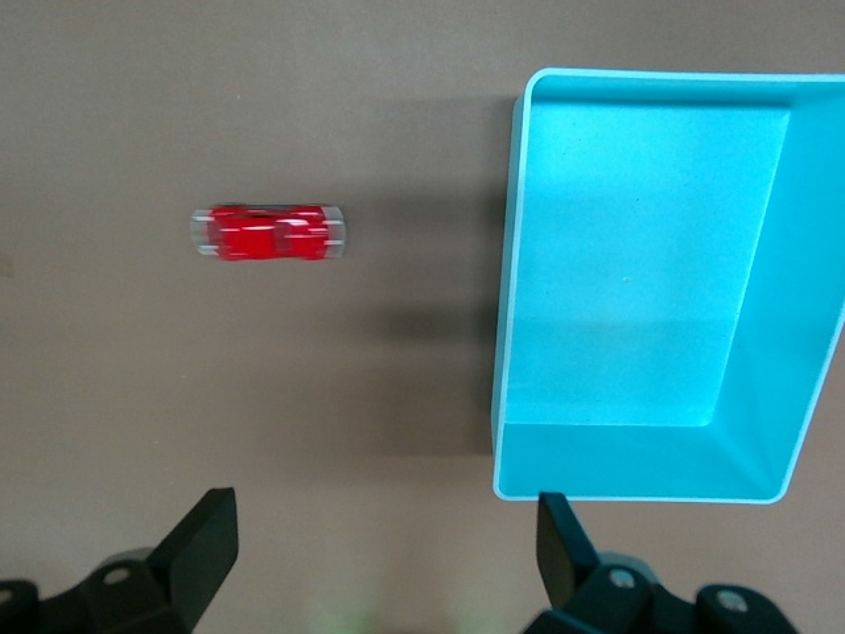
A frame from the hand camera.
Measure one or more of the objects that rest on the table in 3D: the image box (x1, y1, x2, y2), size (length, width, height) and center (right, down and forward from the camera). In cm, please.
red toy car: [191, 203, 345, 260]; [12.9, 4.3, 2.9]; [-13.2, -7.0, 42.3] cm

